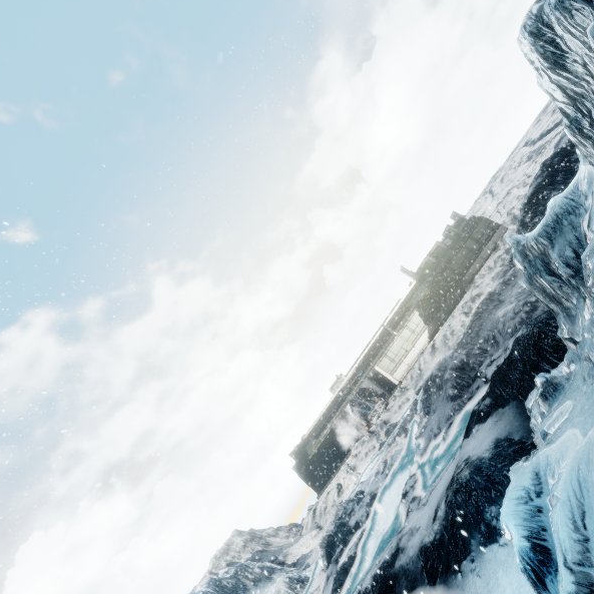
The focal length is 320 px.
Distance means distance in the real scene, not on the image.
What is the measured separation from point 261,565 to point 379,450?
39.8 feet

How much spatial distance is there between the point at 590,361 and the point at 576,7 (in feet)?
16.7

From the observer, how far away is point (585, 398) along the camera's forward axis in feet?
18.9

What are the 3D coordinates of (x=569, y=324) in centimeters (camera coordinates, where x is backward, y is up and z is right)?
(-615, -49, 512)

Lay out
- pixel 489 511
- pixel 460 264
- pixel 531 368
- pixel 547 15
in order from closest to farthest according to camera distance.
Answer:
pixel 547 15 < pixel 489 511 < pixel 531 368 < pixel 460 264

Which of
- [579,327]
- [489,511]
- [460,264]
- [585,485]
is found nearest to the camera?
[585,485]

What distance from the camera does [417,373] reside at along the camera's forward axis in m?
28.6

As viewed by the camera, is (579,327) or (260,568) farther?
(260,568)

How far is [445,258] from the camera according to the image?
3206 cm

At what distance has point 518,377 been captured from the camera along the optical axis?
9.72 metres

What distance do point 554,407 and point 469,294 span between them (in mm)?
25250

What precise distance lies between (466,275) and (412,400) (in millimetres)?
13522

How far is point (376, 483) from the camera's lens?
64.9 ft

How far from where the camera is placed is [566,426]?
19.9 ft

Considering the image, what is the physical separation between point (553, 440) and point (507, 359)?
15.4ft

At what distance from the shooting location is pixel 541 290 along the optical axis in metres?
6.49

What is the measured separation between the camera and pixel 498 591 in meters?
6.29

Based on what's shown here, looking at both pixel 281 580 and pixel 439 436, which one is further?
pixel 281 580

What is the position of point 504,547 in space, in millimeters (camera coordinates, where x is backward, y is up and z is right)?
(-6747, -5090, 4231)

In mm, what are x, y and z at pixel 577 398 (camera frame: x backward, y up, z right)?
(-6063, -1850, 5168)

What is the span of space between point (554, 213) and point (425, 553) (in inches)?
363

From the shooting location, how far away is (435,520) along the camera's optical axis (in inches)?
368

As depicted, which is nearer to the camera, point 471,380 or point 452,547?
point 452,547
